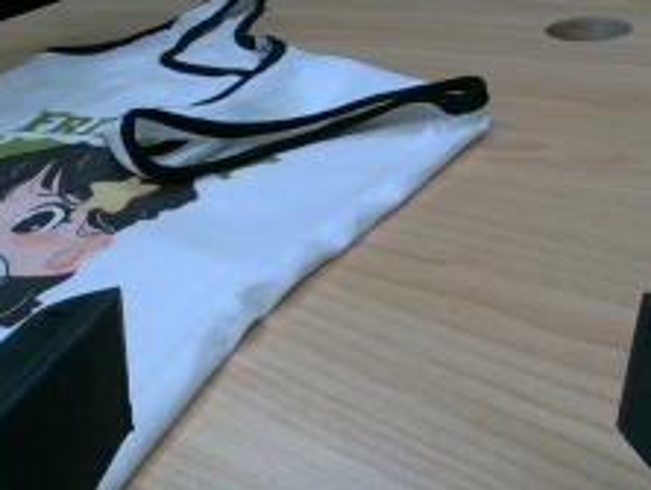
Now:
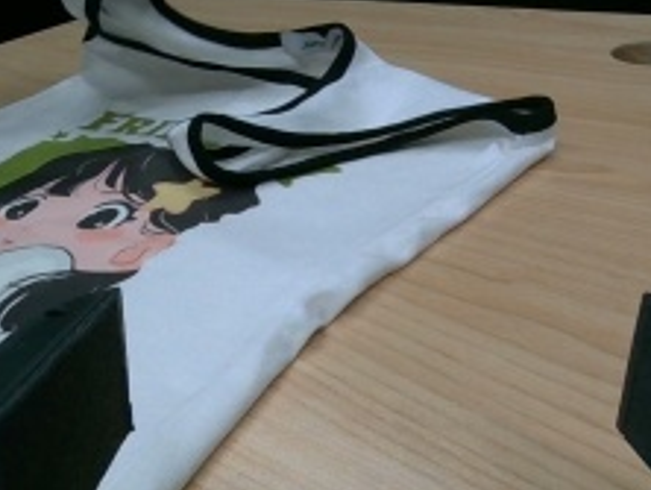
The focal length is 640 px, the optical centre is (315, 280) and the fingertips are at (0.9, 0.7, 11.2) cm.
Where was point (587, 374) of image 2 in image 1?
[520, 349]
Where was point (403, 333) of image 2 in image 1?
[339, 319]
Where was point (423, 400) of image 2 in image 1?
[360, 386]
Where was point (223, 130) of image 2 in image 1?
[157, 124]
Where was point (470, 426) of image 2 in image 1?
[406, 409]
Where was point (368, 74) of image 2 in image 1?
[303, 61]
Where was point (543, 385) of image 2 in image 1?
[477, 364]
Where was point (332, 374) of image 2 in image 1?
[270, 365]
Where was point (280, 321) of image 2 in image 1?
[216, 315]
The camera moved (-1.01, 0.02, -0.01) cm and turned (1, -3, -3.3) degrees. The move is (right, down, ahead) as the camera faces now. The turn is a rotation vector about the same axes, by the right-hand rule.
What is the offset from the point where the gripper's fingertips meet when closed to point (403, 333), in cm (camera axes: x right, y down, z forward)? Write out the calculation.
Match in image 1: (339, 319)
Lens distortion: small
Corrected for the turn = (339, 319) rotated by (-1, 3, 3.3) degrees = (370, 333)
Disparity in x = 370 − 403 = -33 px
Pixels from centre = 370 − 315 = 55 px
Depth = (focal length × move right − pixels from centre × move ahead) / disparity = (640 × (-1.01) − 55 × (-0.01)) / (-33) = (-646.4 − (-0.55)) / (-33) = -645.85 / (-33) = 19.6 cm
Right of the camera = (x − centre x) × depth / focal length = (403 − 315) × 19.6 / 640 = 2.7 cm
Down from the camera = (y − centre y) × depth / focal length = (333 − 280) × 19.6 / 640 = 1.6 cm
Offset = (right, down, depth) − fingertips = (2.7, 1.6, 19.6) − (0.9, 0.7, 11.2) = (1.8, 0.9, 8.4) cm
Would the fingertips close on that exact spot? no
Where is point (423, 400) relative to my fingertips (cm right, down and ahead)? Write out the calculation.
Match in image 1: (360, 386)
Lens distortion: small
Corrected for the turn = (360, 386) rotated by (-1, 3, 3.3) degrees = (387, 401)
Disparity in x = 387 − 423 = -36 px
Pixels from centre = 387 − 315 = 72 px
Depth = (focal length × move right − pixels from centre × move ahead) / disparity = (640 × (-1.01) − 72 × (-0.01)) / (-36) = (-646.4 − (-0.72)) / (-36) = -645.68 / (-36) = 17.9 cm
Right of the camera = (x − centre x) × depth / focal length = (423 − 315) × 17.9 / 640 = 3.0 cm
Down from the camera = (y − centre y) × depth / focal length = (400 − 280) × 17.9 / 640 = 3.4 cm
Offset = (right, down, depth) − fingertips = (3.0, 3.4, 17.9) − (0.9, 0.7, 11.2) = (2.1, 2.7, 6.7) cm
Would the fingertips close on that exact spot? no
